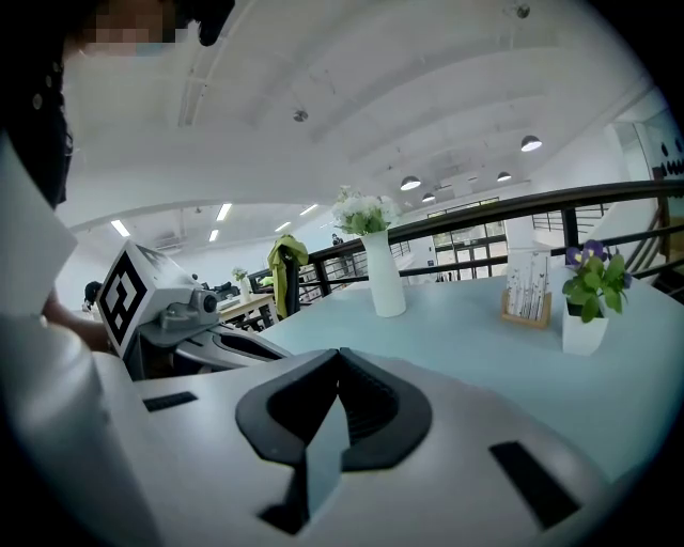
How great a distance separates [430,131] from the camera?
269.0 cm

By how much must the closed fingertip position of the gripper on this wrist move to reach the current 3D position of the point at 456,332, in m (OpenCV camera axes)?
(0.239, 0.073, 0.166)

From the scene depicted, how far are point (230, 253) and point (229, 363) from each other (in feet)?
17.354

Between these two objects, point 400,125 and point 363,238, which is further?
point 400,125

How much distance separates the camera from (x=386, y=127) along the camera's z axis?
2720mm

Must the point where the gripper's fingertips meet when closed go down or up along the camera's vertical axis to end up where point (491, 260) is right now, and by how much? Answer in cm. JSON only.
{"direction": "up", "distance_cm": 9.7}

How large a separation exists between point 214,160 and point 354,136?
280.6 cm

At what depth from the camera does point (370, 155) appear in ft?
11.615

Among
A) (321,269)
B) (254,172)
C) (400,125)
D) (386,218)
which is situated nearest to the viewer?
(386,218)

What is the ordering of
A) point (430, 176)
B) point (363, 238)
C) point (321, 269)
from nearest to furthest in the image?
point (363, 238) < point (321, 269) < point (430, 176)

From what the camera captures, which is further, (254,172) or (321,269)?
(254,172)

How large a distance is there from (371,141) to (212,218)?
452.0 centimetres

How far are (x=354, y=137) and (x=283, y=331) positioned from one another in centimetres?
402.9

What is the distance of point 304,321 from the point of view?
1.896 feet

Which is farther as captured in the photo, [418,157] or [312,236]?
[312,236]

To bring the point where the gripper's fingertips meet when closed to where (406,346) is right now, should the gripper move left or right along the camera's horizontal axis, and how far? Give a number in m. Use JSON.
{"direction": "right", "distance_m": 0.136}

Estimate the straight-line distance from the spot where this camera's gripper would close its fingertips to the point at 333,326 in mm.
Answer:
383

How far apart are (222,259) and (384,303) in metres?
5.187

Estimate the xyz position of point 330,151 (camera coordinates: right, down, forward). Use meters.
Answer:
(-0.261, -2.863, 3.337)

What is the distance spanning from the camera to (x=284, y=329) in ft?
1.744

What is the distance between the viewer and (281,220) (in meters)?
4.713

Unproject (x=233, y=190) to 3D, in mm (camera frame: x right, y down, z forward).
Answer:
(-1594, -1178, 1969)

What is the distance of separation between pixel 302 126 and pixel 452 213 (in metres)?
3.342

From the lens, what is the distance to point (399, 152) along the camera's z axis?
3360mm

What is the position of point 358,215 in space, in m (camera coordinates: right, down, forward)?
(0.040, -0.132, 0.371)

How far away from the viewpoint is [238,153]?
195.8 cm

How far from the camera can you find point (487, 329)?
0.240m
